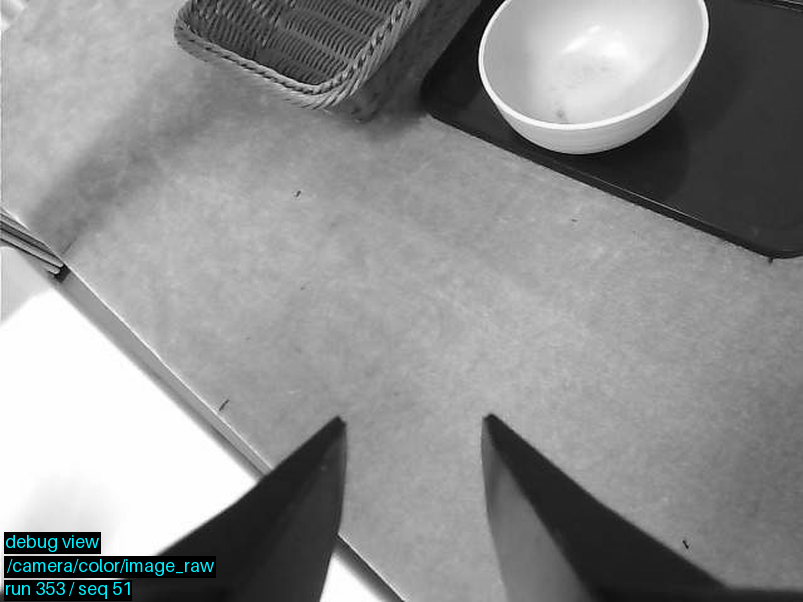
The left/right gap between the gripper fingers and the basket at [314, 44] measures 7.8 centimeters to the left.
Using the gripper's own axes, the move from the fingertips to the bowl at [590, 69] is 11.5 centimeters to the right, 7.8 centimeters up and 29.2 centimeters forward.
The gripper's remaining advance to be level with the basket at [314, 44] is 39.5 centimeters.
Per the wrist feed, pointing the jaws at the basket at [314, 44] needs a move up.
